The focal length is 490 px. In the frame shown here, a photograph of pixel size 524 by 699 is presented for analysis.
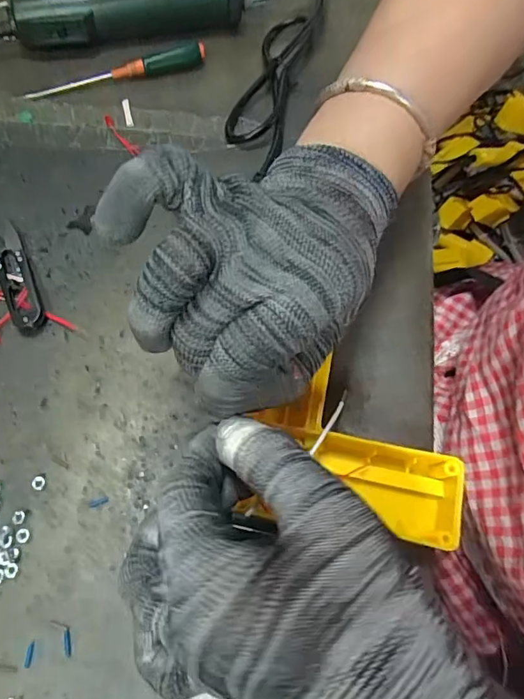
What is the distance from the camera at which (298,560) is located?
0.489 ft

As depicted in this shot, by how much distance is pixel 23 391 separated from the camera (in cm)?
27.4

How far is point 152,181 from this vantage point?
0.563 ft

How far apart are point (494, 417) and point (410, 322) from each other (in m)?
0.07

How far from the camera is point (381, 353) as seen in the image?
304 mm

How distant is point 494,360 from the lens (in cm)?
27.0

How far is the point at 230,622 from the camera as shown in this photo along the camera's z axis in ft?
0.46

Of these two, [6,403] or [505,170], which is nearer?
[6,403]

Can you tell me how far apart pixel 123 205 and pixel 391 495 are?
0.20m

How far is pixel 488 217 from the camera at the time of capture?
1.02 m

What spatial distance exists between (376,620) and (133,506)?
5.81 inches

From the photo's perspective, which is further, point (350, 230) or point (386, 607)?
point (350, 230)

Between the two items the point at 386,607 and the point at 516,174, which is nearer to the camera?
the point at 386,607

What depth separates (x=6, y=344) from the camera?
287mm

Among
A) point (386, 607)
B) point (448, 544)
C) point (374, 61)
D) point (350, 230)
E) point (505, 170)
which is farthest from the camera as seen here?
point (505, 170)

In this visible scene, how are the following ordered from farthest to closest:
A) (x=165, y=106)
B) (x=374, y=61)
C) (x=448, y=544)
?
(x=165, y=106) > (x=374, y=61) > (x=448, y=544)

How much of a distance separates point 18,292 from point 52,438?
103mm

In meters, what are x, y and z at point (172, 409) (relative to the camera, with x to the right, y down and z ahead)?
(-0.053, 0.035, 0.276)

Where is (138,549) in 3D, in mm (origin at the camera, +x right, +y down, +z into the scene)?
(-53, 85, 201)

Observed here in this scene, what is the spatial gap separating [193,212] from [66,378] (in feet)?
0.51

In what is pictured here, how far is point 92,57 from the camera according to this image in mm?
411

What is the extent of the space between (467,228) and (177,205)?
99.3cm

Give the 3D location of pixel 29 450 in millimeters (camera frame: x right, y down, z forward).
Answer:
(-131, 57, 260)
